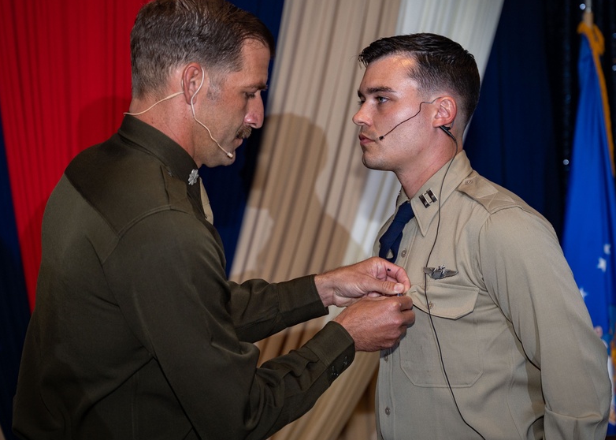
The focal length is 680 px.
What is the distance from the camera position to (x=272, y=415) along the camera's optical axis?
154 cm

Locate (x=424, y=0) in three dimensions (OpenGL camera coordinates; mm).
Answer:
(553, 1036, -3198)

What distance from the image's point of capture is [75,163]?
167cm

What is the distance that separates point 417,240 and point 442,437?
52 cm

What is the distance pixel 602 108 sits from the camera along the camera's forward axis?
132 inches

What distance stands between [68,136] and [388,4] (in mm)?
1560

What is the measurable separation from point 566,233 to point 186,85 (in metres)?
2.37

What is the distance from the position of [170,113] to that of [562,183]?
2.37 metres

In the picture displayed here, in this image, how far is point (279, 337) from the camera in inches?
123

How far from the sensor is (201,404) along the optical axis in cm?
145

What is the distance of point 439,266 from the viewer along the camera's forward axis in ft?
5.94

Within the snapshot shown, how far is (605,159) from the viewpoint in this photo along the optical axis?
3396mm

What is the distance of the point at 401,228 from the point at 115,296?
895mm

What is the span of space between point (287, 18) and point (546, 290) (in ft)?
6.45

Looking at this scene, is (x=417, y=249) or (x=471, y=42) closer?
(x=417, y=249)

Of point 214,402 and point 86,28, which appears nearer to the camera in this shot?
point 214,402

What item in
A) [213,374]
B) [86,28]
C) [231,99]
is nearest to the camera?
[213,374]

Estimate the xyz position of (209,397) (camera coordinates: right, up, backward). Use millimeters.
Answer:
(-205, -371, -1447)

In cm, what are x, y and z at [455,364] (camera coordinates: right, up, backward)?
(38, -37, -176)

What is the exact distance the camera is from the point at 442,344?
1.79 metres

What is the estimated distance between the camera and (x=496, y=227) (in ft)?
5.53

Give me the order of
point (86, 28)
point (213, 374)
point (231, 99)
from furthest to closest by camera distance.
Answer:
point (86, 28) → point (231, 99) → point (213, 374)

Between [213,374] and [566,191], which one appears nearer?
[213,374]
